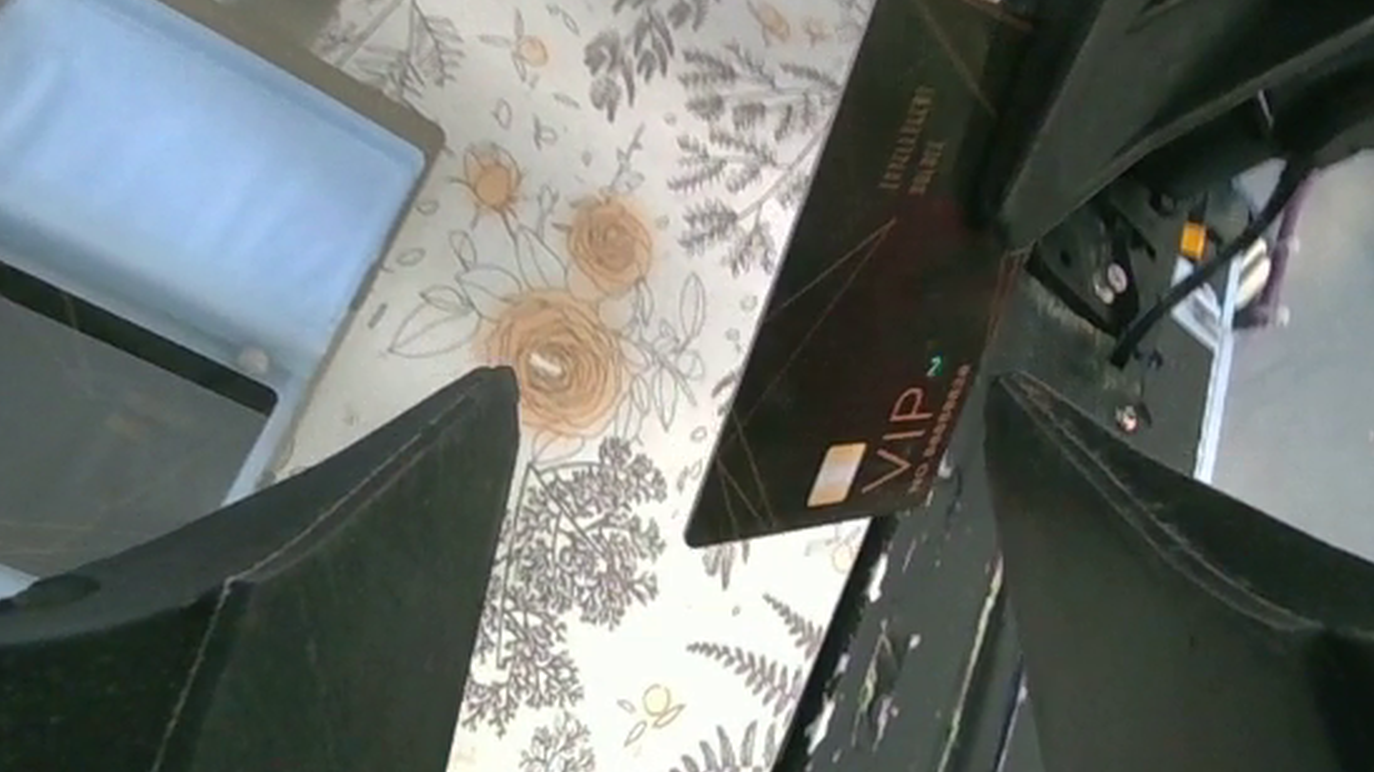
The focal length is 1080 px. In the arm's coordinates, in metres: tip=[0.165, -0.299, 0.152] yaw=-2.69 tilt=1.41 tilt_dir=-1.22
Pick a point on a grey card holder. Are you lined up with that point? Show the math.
Grey card holder: pixel (21, 347)
Where the gripper would land if it went straight down: (751, 382)
Gap right in the image ≈ -0.093 m
Gap up in the image ≈ 0.031 m
Image right, in the arm's axes = (cos(yaw), sin(yaw)) = (cos(-2.69), sin(-2.69)) = (-0.900, -0.436)
Image up, in the arm's axes = (-sin(yaw), cos(yaw)) = (0.436, -0.900)
Move = gap right · image right + gap up · image up = -0.093 · (-0.900, -0.436) + 0.031 · (0.436, -0.900) = (0.097, 0.013) m
Goal = tip + move = (0.165, -0.299) + (0.097, 0.013) = (0.262, -0.286) m
Length of the move = √(0.097² + 0.013²) = 0.098 m
Lined up (within 0.02 m)? 0.098 ≥ 0.02, so no
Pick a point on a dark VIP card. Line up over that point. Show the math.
Dark VIP card: pixel (891, 286)
Where the gripper would land if it went straight down: (751, 382)
Gap right in the image ≈ 0.016 m
Gap up in the image ≈ 0.015 m
Image right, in the arm's axes = (cos(yaw), sin(yaw)) = (cos(-2.69), sin(-2.69)) = (-0.900, -0.436)
Image up, in the arm's axes = (-sin(yaw), cos(yaw)) = (0.436, -0.900)
Move = gap right · image right + gap up · image up = 0.016 · (-0.900, -0.436) + 0.015 · (0.436, -0.900) = (-0.008, -0.020) m
Goal = tip + move = (0.165, -0.299) + (-0.008, -0.020) = (0.157, -0.319) m
Length of the move = √((-0.008)² + (-0.020)²) = 0.022 m
Lined up to begin with (within 0.02 m)? 0.022 ≥ 0.02, so no
